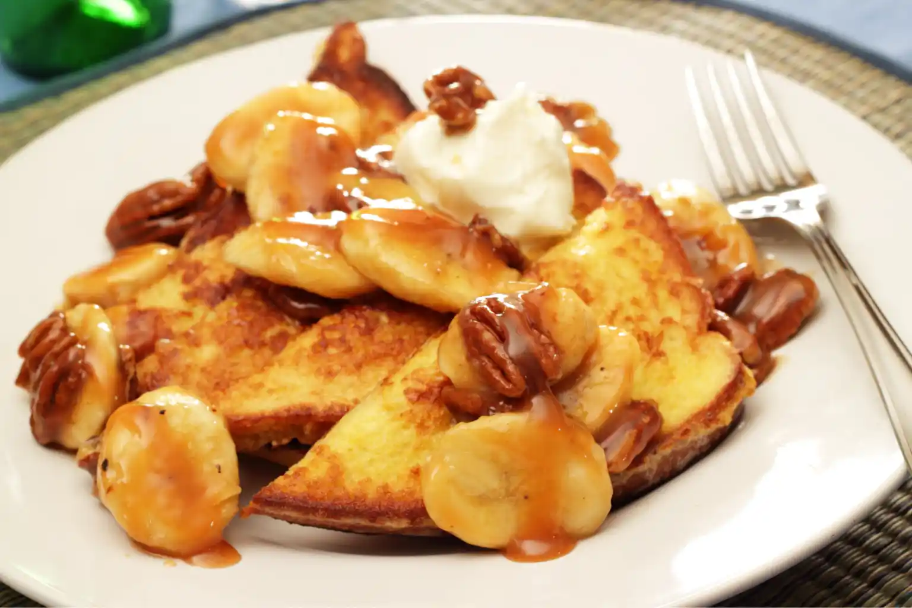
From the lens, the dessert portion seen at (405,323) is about 0.327 m away.
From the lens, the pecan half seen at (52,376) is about 0.312 m away.
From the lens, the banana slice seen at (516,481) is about 0.282 m away.
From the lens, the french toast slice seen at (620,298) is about 0.326 m away.
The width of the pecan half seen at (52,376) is 0.016 m.
